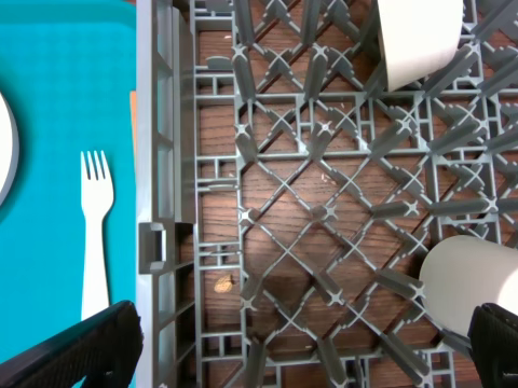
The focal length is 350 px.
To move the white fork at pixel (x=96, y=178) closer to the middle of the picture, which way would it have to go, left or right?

Right

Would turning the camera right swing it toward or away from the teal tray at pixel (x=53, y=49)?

Away from

